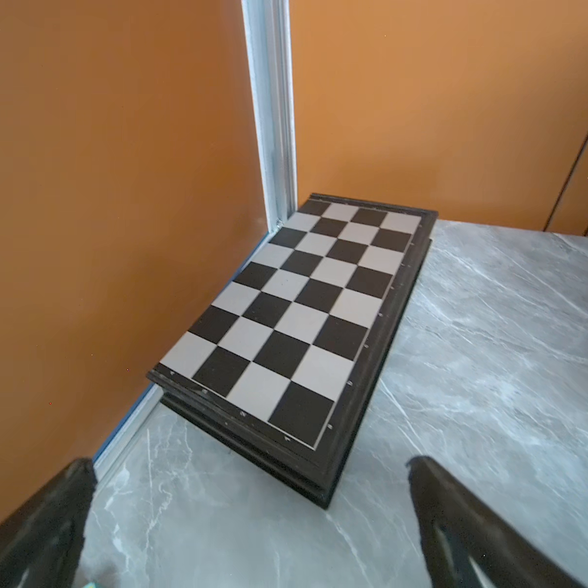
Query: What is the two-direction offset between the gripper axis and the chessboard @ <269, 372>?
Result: Right by 0.011m / down by 0.081m.
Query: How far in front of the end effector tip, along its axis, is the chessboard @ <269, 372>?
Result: About 0.137m.
